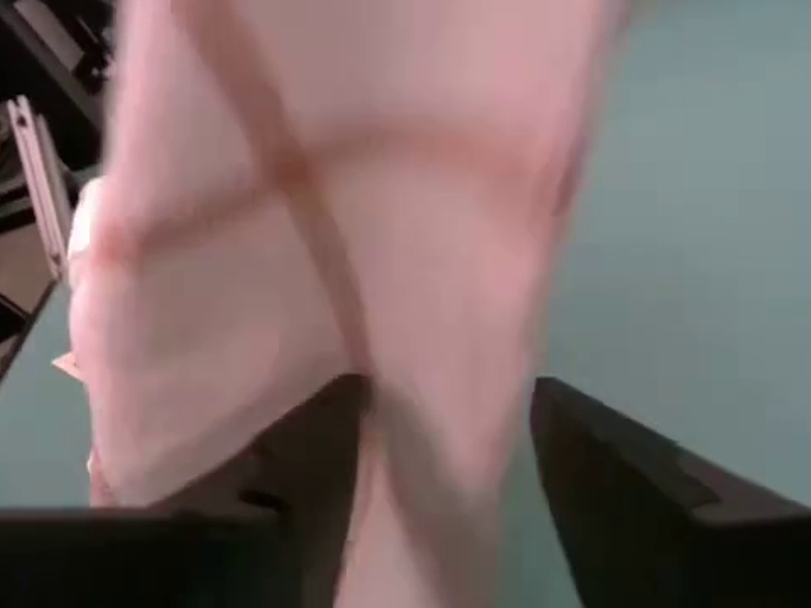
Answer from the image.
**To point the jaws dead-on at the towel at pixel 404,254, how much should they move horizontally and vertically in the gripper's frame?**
left 0.8 centimetres, up 2.8 centimetres

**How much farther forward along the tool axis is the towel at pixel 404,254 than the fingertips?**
0.7 centimetres

